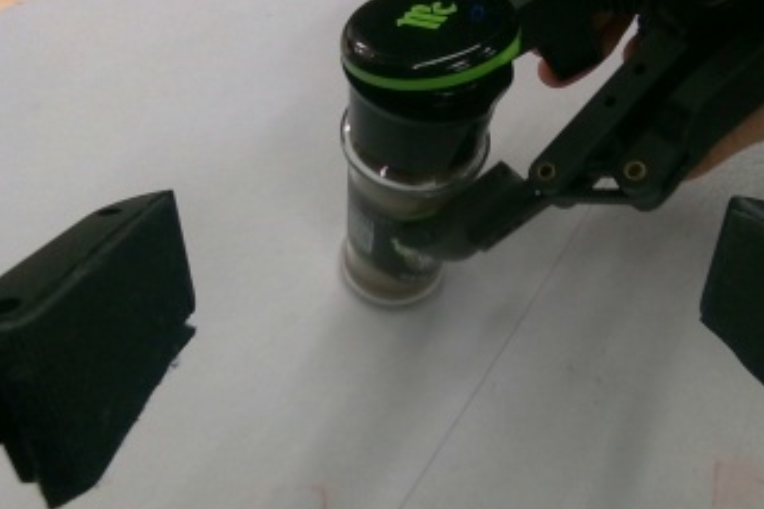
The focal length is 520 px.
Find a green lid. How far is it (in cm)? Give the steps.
Position in the image: (431, 34)
Edges: (343, 35), (517, 35)
Size in pixels = 517 - 343 = 174 px
Actual size ≈ 3.9 cm
Distance = focal length · actual size / size in pixels = 520 · 3.9 / 174 = 11.7 cm
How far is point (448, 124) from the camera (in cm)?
12.0
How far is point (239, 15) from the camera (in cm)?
27.6
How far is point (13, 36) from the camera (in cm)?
24.9
